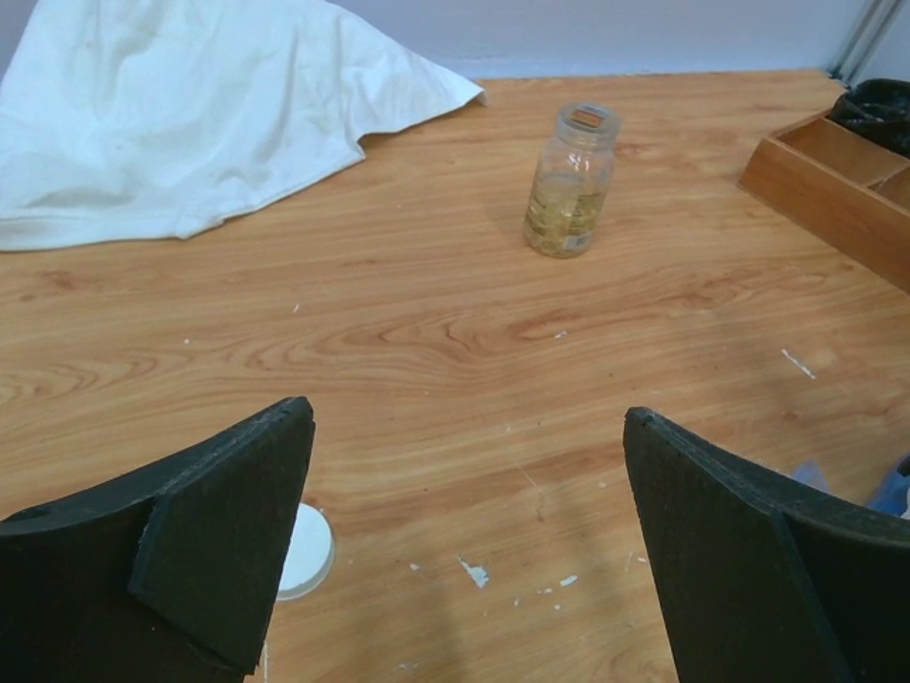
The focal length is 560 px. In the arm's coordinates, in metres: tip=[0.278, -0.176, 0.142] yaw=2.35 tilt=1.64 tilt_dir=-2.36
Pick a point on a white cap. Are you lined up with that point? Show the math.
White cap: pixel (310, 554)
Going straight down, the gripper lands at: (430, 592)
Offset right in the picture ≈ -0.053 m
Offset up in the picture ≈ 0.009 m
Picture right, in the arm's axes = (cos(yaw), sin(yaw)) = (cos(2.35), sin(2.35)) = (-0.703, 0.711)
Picture up, in the arm's axes = (-sin(yaw), cos(yaw)) = (-0.711, -0.703)
Move = offset right · picture right + offset up · picture up = -0.053 · (-0.703, 0.711) + 0.009 · (-0.711, -0.703) = (0.031, -0.044) m
New position = tip + move = (0.278, -0.176) + (0.031, -0.044) = (0.309, -0.220) m
Length of the move = √(0.031² + (-0.044)²) = 0.054 m
Lined up (within 0.02 m)? 0.054 ≥ 0.02, so no
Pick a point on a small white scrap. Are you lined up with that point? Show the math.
Small white scrap: pixel (785, 352)
Going straight down, the gripper lands at: (430, 592)
Offset right in the picture ≈ 0.223 m
Offset up in the picture ≈ 0.162 m
Picture right, in the arm's axes = (cos(yaw), sin(yaw)) = (cos(2.35), sin(2.35)) = (-0.703, 0.711)
Picture up, in the arm's axes = (-sin(yaw), cos(yaw)) = (-0.711, -0.703)
Move = offset right · picture right + offset up · picture up = 0.223 · (-0.703, 0.711) + 0.162 · (-0.711, -0.703) = (-0.272, 0.045) m
New position = tip + move = (0.278, -0.176) + (-0.272, 0.045) = (0.006, -0.131) m
Length of the move = √((-0.272)² + 0.045²) = 0.276 m
Lined up (within 0.02 m)? 0.276 ≥ 0.02, so no
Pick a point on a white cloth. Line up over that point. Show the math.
White cloth: pixel (159, 117)
Going straight down, the gripper lands at: (430, 592)
Offset right in the picture ≈ -0.219 m
Offset up in the picture ≈ 0.303 m
Picture right, in the arm's axes = (cos(yaw), sin(yaw)) = (cos(2.35), sin(2.35)) = (-0.703, 0.711)
Picture up, in the arm's axes = (-sin(yaw), cos(yaw)) = (-0.711, -0.703)
Move = offset right · picture right + offset up · picture up = -0.219 · (-0.703, 0.711) + 0.303 · (-0.711, -0.703) = (-0.061, -0.369) m
New position = tip + move = (0.278, -0.176) + (-0.061, -0.369) = (0.217, -0.545) m
Length of the move = √((-0.061)² + (-0.369)²) = 0.374 m
Lined up already (within 0.02 m)? 0.374 ≥ 0.02, so no
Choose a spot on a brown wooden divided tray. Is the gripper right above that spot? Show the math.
Brown wooden divided tray: pixel (829, 178)
Going straight down, the gripper lands at: (430, 592)
Offset right in the picture ≈ 0.289 m
Offset up in the picture ≈ 0.306 m
Picture right, in the arm's axes = (cos(yaw), sin(yaw)) = (cos(2.35), sin(2.35)) = (-0.703, 0.711)
Picture up, in the arm's axes = (-sin(yaw), cos(yaw)) = (-0.711, -0.703)
Move = offset right · picture right + offset up · picture up = 0.289 · (-0.703, 0.711) + 0.306 · (-0.711, -0.703) = (-0.421, -0.010) m
New position = tip + move = (0.278, -0.176) + (-0.421, -0.010) = (-0.143, -0.186) m
Length of the move = √((-0.421)² + (-0.010)²) = 0.421 m
Lined up (within 0.02 m)? 0.421 ≥ 0.02, so no
